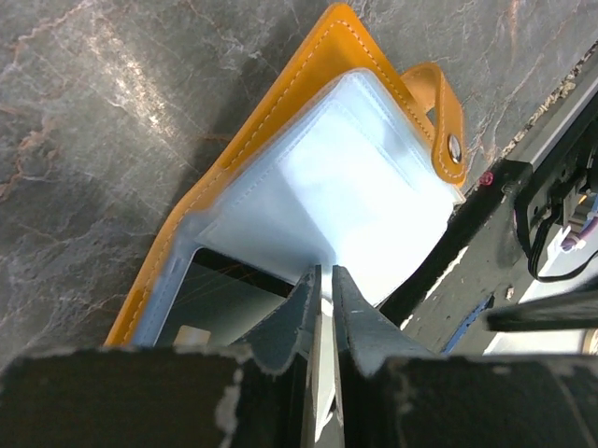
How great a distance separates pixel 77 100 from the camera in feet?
0.33

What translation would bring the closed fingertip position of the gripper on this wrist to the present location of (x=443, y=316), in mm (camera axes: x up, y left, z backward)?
(-39, -80, -96)

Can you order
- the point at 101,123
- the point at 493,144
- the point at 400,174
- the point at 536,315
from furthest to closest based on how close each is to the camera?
the point at 493,144 > the point at 400,174 > the point at 101,123 > the point at 536,315

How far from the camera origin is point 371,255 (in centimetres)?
14.3

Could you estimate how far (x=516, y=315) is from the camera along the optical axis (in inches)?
3.22

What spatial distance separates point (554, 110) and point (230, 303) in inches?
10.39

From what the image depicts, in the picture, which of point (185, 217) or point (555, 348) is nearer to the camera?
point (185, 217)

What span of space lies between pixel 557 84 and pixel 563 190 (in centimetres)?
7.8

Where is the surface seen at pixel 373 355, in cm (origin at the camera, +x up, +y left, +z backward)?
(-2.3, -1.3, -7.1)

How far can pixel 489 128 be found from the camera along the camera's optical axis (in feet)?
0.70

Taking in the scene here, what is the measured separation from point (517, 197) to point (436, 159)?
0.572 ft

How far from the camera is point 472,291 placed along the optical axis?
0.26m

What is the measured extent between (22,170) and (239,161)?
0.05m

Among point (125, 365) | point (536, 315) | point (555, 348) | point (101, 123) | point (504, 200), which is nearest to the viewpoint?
point (125, 365)

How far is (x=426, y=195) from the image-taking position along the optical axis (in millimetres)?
132

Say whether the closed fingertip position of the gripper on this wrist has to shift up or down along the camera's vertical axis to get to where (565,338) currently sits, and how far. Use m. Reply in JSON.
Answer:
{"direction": "down", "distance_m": 0.115}

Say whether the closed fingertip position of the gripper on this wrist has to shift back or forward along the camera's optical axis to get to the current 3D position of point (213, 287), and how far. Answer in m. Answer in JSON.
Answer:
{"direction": "back", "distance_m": 0.027}

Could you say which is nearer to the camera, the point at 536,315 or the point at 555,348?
the point at 536,315

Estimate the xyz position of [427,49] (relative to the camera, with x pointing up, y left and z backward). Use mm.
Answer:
(73, -54, -165)

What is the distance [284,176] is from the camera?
11.3 centimetres

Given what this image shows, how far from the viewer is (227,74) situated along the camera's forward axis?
11.9 cm

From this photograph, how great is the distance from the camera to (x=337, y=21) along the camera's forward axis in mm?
110

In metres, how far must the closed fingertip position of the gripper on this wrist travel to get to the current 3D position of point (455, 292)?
0.13

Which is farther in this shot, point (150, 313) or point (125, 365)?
point (150, 313)

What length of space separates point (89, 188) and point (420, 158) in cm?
9.3

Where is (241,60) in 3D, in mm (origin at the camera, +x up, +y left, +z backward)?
(48, 17, -120)

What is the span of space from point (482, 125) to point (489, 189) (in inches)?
2.31
